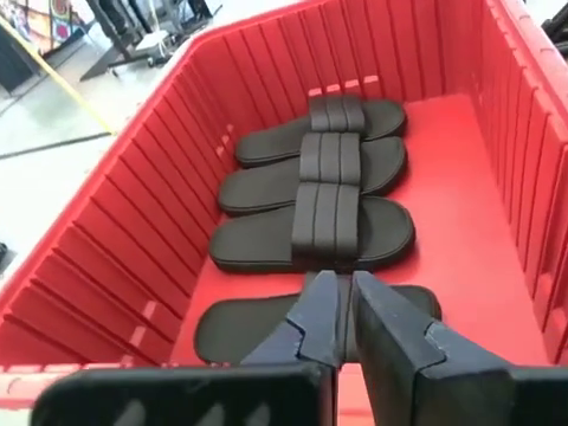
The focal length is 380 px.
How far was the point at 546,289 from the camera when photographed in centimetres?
28.7

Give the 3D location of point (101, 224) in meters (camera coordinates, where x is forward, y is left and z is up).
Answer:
(0.391, 0.180, -0.011)

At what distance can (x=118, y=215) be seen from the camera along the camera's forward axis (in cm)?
41.2

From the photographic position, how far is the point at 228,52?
0.597 metres

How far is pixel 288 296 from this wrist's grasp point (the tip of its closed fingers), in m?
0.316

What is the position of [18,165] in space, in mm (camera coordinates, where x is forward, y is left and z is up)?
(3576, 2374, 429)

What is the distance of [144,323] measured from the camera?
424 millimetres

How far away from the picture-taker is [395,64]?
56.4 cm

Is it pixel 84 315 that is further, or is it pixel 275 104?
pixel 275 104

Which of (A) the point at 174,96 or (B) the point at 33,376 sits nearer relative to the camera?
(B) the point at 33,376

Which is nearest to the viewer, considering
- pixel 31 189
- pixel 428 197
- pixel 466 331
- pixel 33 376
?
pixel 33 376

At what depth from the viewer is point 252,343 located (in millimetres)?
391

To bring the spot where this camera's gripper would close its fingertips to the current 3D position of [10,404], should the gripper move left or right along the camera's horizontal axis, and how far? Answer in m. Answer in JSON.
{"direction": "left", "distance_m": 0.180}

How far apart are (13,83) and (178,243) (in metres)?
6.116

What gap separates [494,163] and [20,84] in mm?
6394

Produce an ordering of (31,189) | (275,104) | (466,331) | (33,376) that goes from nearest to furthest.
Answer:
(33,376) < (466,331) < (275,104) < (31,189)

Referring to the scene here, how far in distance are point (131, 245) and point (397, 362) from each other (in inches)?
15.74

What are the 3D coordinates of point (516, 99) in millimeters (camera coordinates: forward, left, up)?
(302, -191, 93)

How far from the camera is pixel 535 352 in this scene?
0.305 m

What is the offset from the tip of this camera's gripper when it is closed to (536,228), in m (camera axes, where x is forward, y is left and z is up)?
(0.183, -0.184, 0.008)

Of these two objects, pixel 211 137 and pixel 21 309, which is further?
pixel 211 137

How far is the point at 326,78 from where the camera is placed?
602mm

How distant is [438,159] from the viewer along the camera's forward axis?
50.3cm

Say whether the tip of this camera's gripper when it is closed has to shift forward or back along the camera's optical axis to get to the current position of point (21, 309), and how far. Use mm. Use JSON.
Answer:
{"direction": "forward", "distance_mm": 203}

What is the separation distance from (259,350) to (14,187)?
152.04 inches

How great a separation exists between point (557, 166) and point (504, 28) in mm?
159

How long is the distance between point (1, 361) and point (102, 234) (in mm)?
135
